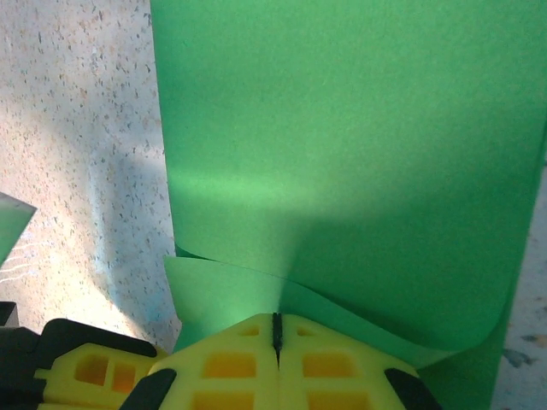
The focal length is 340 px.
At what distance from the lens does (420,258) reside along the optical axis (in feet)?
0.22

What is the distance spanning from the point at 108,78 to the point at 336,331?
13.0 cm

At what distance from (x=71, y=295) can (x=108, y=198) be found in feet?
0.35

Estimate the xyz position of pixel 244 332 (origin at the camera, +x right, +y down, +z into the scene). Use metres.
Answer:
(-0.007, 0.029, 0.079)

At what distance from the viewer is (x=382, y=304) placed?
0.07 metres

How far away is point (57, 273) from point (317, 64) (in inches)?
9.39

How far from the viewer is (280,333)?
78 millimetres

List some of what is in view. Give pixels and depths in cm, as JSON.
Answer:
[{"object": "paper", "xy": [359, 145], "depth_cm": 7.0}]

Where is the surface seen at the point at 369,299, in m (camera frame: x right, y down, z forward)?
(0.022, 0.021, 0.076)

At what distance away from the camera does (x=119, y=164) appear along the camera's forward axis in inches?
5.61

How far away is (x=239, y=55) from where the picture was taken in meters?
0.09

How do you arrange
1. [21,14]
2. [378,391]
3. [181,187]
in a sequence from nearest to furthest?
1. [378,391]
2. [181,187]
3. [21,14]

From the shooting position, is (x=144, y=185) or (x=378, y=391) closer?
(x=378, y=391)

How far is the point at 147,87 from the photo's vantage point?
4.67 inches

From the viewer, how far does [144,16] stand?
0.11 meters

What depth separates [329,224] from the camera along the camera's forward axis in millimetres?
78

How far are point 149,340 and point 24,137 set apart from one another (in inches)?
6.75

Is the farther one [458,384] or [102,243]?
[102,243]
